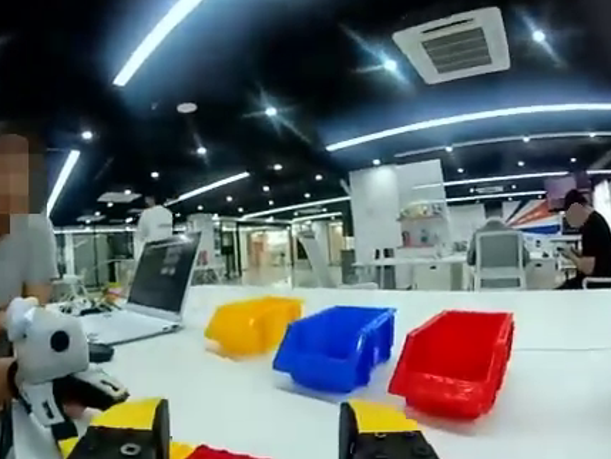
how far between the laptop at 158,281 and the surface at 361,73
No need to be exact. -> 9ft
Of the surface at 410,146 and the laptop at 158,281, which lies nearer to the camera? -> the laptop at 158,281
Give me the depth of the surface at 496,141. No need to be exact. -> 14ft
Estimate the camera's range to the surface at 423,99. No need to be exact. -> 11ft
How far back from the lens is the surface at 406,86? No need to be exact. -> 10ft
